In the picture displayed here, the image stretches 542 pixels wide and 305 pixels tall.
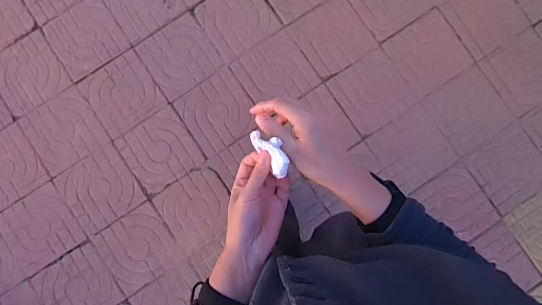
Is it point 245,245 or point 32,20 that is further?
point 32,20

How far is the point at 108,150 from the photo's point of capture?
1470mm

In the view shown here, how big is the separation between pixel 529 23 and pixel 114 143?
5.200 feet

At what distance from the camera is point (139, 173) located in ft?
4.771

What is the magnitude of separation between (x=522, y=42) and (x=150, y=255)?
1.550 metres

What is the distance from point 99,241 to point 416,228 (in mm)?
1291

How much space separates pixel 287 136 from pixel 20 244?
1.391 meters

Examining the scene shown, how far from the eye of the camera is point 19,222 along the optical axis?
143.8 centimetres

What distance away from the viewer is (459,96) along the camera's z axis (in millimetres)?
1435

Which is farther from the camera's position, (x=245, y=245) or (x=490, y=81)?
(x=490, y=81)

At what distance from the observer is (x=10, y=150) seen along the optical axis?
1477 millimetres

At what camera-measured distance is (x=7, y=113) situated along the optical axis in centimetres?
150.6

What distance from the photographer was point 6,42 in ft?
5.024

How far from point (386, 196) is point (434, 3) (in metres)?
1.284

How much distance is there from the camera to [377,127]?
144.0cm

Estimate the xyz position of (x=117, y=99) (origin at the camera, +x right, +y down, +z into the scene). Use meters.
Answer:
(-0.576, -0.198, 1.489)

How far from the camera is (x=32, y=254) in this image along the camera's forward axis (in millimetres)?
1438

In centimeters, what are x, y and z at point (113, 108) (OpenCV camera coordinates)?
(-58.9, -16.3, 148.8)

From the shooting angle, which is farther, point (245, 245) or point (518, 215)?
point (518, 215)

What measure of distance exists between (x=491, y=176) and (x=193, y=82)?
1121 mm

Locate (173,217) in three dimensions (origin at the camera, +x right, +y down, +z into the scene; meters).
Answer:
(-0.351, 0.235, 1.435)
